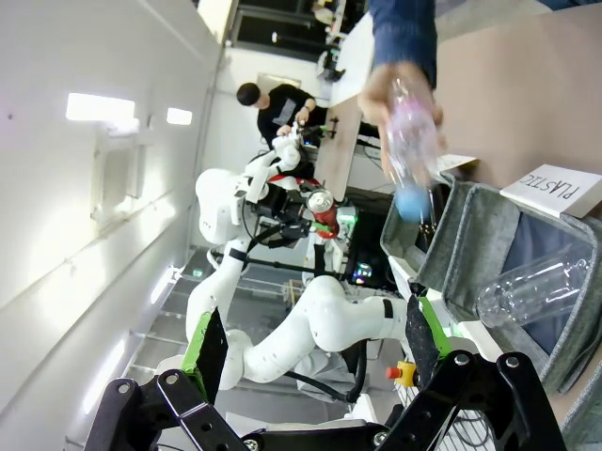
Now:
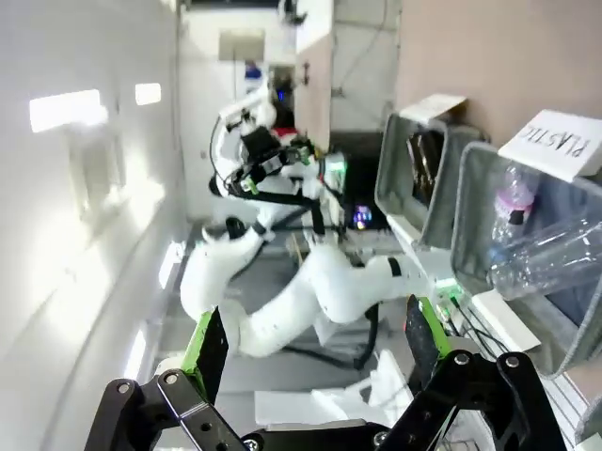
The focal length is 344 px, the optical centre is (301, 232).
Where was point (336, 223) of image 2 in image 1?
[337, 270]
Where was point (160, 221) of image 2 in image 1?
[164, 241]
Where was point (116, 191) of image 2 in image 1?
[129, 200]
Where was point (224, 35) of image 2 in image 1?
[261, 77]
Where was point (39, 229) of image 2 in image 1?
[51, 212]
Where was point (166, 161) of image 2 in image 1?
[183, 185]
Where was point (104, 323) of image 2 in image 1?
[89, 322]
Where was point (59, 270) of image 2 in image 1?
[59, 257]
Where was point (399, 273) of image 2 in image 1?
[391, 316]
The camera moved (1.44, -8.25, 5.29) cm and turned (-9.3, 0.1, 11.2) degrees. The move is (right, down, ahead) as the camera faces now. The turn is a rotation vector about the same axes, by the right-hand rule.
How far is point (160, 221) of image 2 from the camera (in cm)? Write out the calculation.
Match in image 1: (164, 241)
Lens distortion: too large to triangulate
Estimated depth ≈ 418.4 cm
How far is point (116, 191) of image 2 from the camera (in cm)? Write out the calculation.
Match in image 1: (129, 200)
Lens distortion: too large to triangulate
Estimated depth ≈ 290.3 cm
